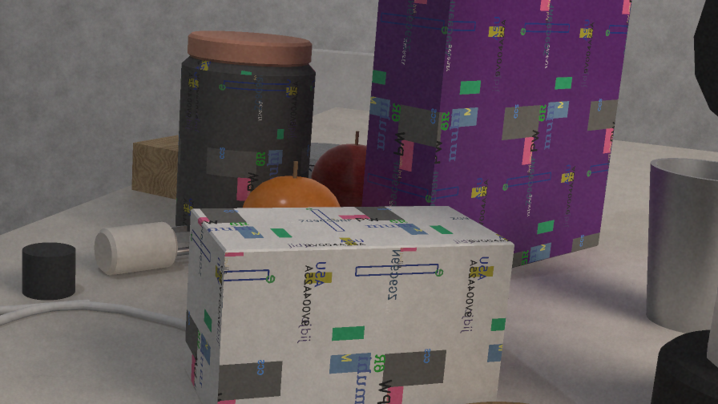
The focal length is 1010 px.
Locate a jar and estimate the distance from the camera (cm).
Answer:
[241,116], 63.1 cm

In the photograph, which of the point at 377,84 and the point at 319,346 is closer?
the point at 319,346

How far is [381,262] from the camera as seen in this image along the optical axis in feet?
1.356

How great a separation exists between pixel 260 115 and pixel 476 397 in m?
0.259

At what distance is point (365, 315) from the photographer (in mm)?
417

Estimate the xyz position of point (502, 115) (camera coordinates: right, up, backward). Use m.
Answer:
(0.088, 0.053, -0.622)

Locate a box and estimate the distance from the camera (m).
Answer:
[344, 305], 0.412 m

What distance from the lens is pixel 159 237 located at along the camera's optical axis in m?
0.594

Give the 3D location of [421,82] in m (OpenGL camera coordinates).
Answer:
(0.036, 0.069, -0.585)

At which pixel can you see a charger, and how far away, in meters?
(139, 247), 0.584 meters

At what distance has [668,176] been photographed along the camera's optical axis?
0.553 meters

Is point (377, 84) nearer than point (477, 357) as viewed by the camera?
No

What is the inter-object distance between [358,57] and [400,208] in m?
2.303

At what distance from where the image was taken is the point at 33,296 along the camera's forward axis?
539 millimetres

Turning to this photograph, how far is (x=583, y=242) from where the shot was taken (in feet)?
2.378

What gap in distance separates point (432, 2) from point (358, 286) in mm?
222

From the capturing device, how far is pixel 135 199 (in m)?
0.767

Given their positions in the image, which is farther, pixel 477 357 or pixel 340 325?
pixel 477 357

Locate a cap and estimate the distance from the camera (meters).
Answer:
[49,271], 0.535 meters

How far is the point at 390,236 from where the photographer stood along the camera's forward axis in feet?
1.402
